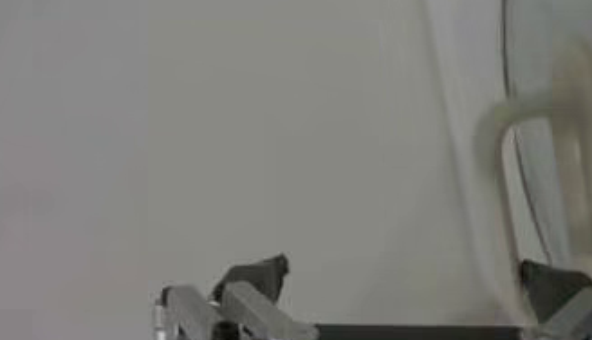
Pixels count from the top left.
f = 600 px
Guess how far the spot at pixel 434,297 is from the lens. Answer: Somewhere near 580 millimetres.
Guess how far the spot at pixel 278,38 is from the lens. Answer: Somewhere near 526 millimetres.
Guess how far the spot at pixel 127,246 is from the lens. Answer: Somewhere near 568 millimetres.
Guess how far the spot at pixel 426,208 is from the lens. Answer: Somewhere near 560 millimetres.
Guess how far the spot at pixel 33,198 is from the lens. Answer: Somewhere near 557 millimetres.
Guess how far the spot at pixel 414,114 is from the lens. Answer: Somewhere near 540 millimetres.
